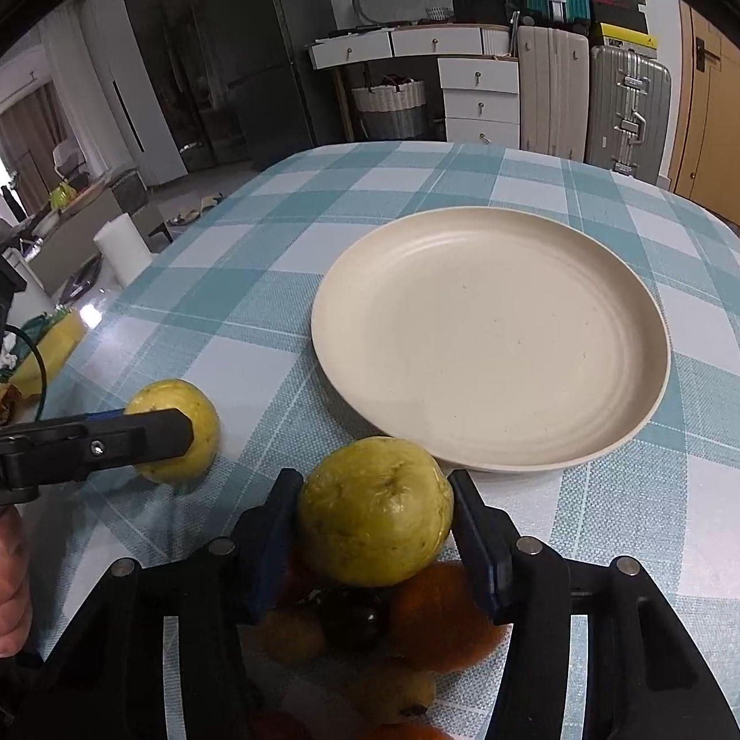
Query: Which is it in the photo: is the teal-and-white check cloth at (232, 283) up or down from the yellow fruit at (374, 507)?
A: up
B: down
Result: A: up
Query: Select right or left: which side of the yellow fruit at (374, 507) is the cream plate at (492, 337) on in the image?
A: right
B: left
Result: A: right
Query: With respect to the picture, does the orange at (438, 625) head down or up to reach the teal-and-white check cloth at (232, 283)?
A: up
B: down
Result: A: up
Query: Is the yellow fruit at (374, 507) too wide to fit between the fingers when they open to 20 millimetres?
A: Yes
B: No
Result: A: Yes
Query: With the yellow fruit at (374, 507) as the destination, does the cream plate at (492, 337) travel closer to the camera or farther from the camera?
A: farther
B: closer
Result: B: closer
